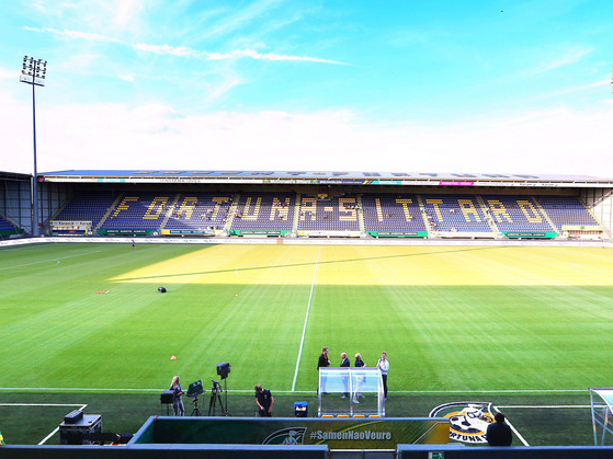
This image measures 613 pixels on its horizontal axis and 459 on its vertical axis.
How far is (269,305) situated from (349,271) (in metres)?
11.3

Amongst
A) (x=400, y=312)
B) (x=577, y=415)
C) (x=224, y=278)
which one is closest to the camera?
(x=577, y=415)

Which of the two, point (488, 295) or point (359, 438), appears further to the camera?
point (488, 295)

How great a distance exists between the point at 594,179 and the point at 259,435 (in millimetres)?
62329

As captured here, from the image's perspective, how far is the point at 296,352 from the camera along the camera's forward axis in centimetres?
1411

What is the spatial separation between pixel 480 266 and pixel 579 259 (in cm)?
1237

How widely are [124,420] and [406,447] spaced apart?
23.2 ft

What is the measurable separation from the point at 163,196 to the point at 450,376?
59.6 m

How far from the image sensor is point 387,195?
6461cm

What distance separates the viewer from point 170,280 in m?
26.5

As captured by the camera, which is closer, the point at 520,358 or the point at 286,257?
the point at 520,358

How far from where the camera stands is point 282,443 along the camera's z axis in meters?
6.97

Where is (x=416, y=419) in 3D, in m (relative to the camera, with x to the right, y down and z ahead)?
(1.78, 3.08, 6.48)

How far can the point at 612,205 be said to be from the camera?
53.2 metres

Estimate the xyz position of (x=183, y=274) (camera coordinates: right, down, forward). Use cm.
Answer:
(-848, 314, 2893)

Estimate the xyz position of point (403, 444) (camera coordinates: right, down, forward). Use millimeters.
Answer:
(1459, 3241, 6032)

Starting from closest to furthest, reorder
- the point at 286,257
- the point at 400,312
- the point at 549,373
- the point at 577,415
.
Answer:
the point at 577,415 → the point at 549,373 → the point at 400,312 → the point at 286,257

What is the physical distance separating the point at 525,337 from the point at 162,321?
48.0 feet

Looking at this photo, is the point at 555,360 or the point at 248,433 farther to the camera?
the point at 555,360

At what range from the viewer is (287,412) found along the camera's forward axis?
9946 millimetres

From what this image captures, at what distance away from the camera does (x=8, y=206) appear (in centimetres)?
5465

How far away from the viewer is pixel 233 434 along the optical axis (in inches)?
271

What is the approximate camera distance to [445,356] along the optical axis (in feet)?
43.6
